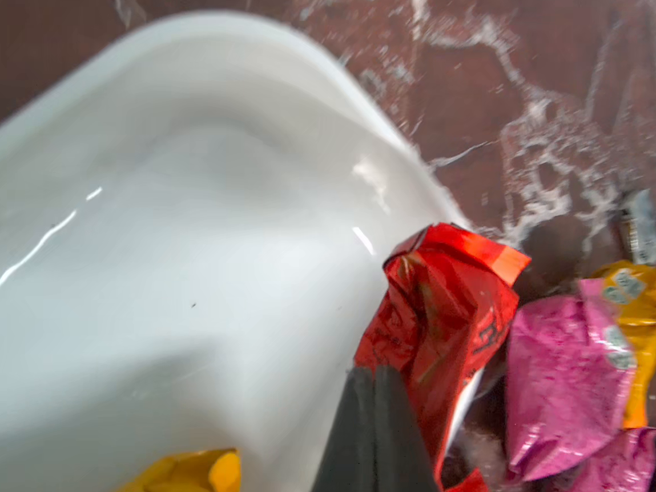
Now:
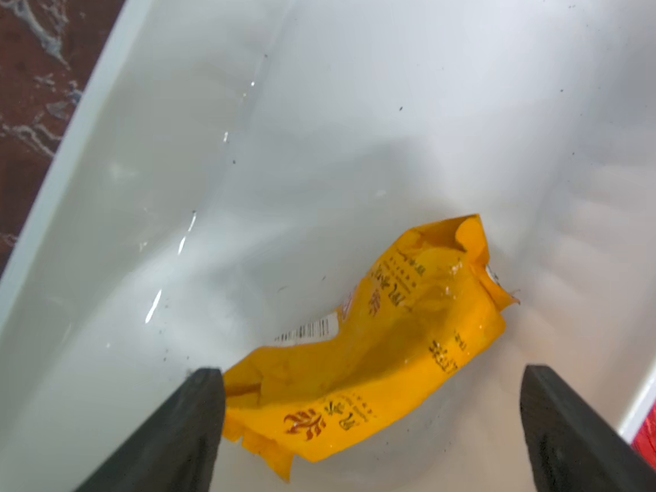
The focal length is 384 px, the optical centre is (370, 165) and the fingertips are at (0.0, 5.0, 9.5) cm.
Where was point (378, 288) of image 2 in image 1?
out of view
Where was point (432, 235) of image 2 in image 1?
[186, 467]
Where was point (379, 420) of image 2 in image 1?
out of view
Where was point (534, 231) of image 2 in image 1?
[292, 442]
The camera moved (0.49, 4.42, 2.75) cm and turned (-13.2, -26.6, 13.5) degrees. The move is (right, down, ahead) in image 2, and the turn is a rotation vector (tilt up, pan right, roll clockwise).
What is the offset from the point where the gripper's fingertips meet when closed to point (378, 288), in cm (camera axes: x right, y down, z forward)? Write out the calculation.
Match in image 1: out of view, so can't triangulate
Estimated depth ≈ 12.5 cm
Right of the camera ≈ 0.3 cm
Down from the camera ≈ 3.7 cm
From the fingertips = (right, down, depth) - fingertips = (0.3, 3.7, 12.5) - (0.0, 5.0, 9.5) = (0.3, -1.3, 3.0) cm
Would the fingertips close on that exact spot? no
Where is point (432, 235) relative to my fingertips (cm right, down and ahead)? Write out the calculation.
Match in image 1: (186, 467)
Lens distortion: small, but non-square pixels can throw off triangulation
Estimated depth ≈ 12.7 cm
Right of the camera = (x - centre x) * depth / focal length = (432 - 370) * 12.7 / 384 = 2.1 cm
Down from the camera = (y - centre y) * depth / focal length = (235 - 165) * 12.7 / 384 = 2.3 cm
From the fingertips = (right, down, depth) - fingertips = (2.1, 2.3, 12.7) - (0.0, 5.0, 9.5) = (2.1, -2.7, 3.2) cm
Would the fingertips close on that exact spot? no
